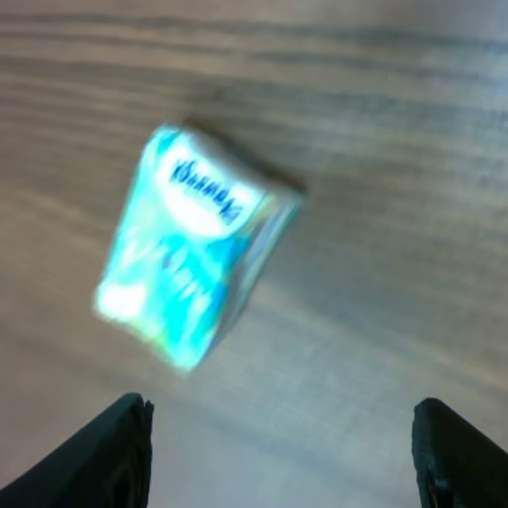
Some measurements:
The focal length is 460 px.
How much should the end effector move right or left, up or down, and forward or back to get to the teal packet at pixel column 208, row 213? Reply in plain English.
0.028 metres to the left, 0.021 metres up and 0.068 metres forward, gripper frame.
